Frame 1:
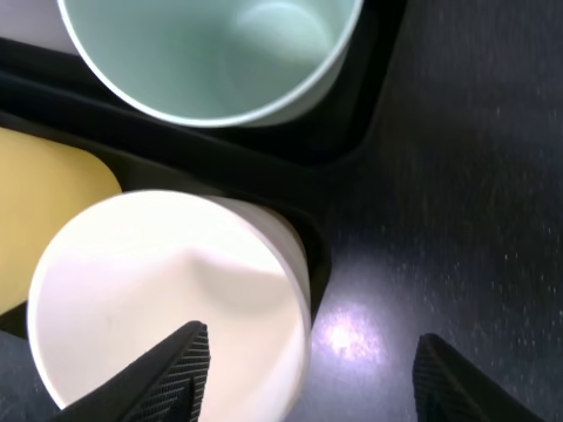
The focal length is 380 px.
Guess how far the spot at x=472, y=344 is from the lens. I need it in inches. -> 7.1 in
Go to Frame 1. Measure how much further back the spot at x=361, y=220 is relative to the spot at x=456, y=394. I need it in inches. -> 4.6 in
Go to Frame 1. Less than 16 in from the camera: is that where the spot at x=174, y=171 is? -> Yep
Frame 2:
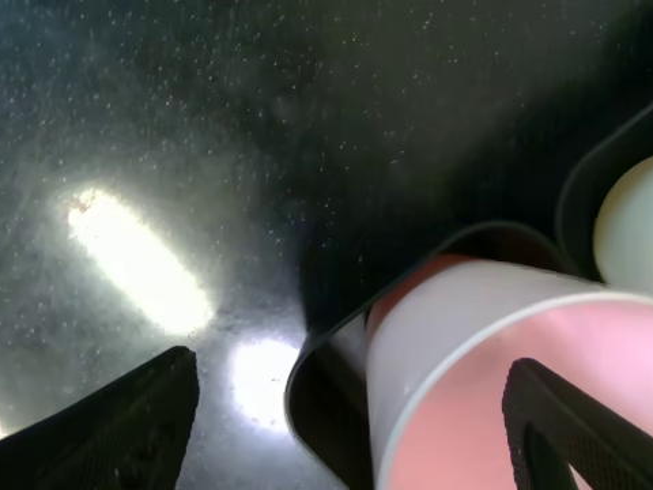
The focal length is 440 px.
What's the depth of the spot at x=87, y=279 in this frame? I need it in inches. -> 5.9 in
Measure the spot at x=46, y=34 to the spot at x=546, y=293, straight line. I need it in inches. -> 6.2 in
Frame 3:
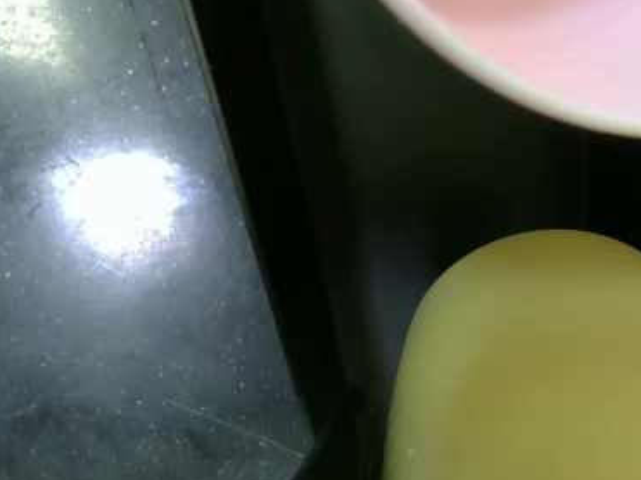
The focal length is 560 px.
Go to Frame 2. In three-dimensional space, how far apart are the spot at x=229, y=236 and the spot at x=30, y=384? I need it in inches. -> 3.4 in
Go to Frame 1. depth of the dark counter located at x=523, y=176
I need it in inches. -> 6.6 in
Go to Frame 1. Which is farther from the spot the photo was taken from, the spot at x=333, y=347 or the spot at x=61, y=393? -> The spot at x=333, y=347
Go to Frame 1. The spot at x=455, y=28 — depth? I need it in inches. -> 6.6 in
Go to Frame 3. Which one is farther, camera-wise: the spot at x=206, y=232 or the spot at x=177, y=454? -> The spot at x=177, y=454
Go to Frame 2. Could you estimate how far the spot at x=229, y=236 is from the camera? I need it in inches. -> 6.0 in
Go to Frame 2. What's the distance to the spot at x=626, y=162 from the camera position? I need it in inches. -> 6.2 in
